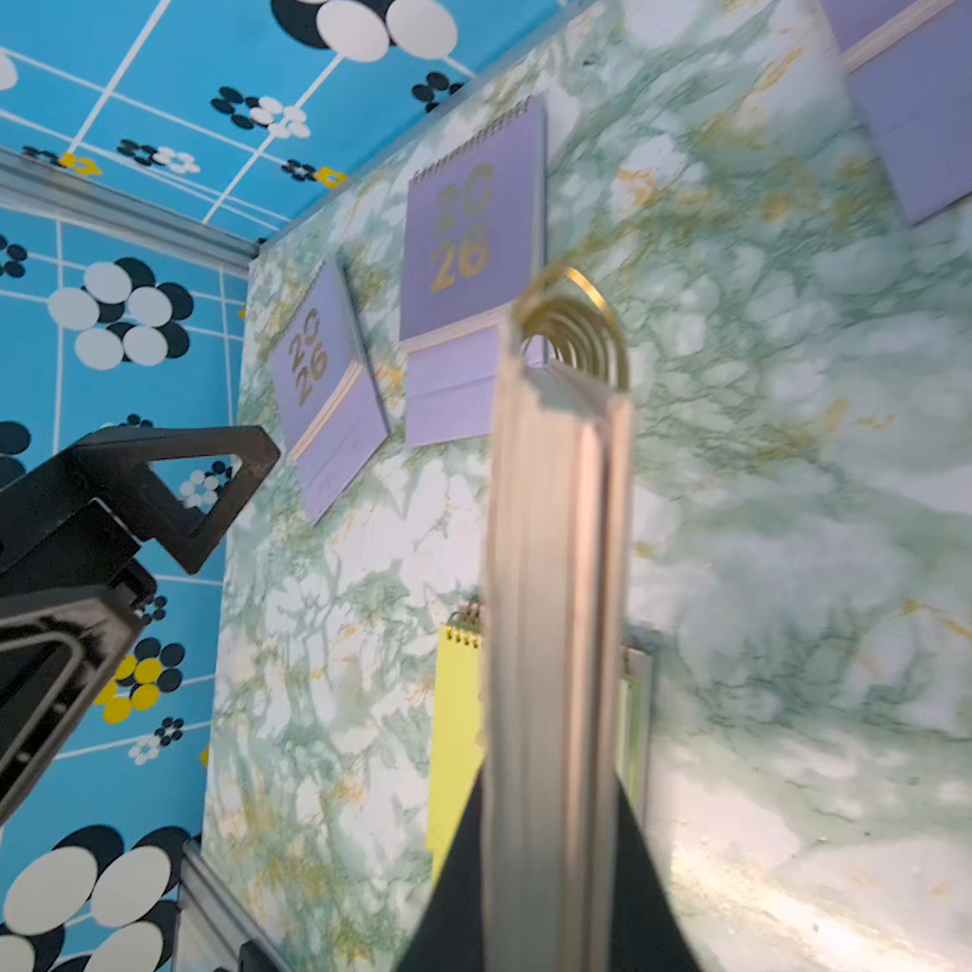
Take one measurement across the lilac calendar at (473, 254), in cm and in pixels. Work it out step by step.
Actual span ≈ 21.1 cm
Edges: (467, 437), (477, 134)
Apparent span = √((477 − 467)² + (437 − 134)²) = 303 px
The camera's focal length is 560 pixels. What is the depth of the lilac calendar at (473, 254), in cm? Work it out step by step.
Distance from the camera = focal length × actual span / apparent span = 560 × 21.1 / 303 = 39.0 cm
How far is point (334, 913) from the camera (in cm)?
45.6
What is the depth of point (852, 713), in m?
0.23
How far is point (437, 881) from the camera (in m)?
0.07
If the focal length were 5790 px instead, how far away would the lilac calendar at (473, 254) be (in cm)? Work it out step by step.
Distance from the camera = focal length × actual span / apparent span = 5790 × 21.1 / 303 = 403.2 cm
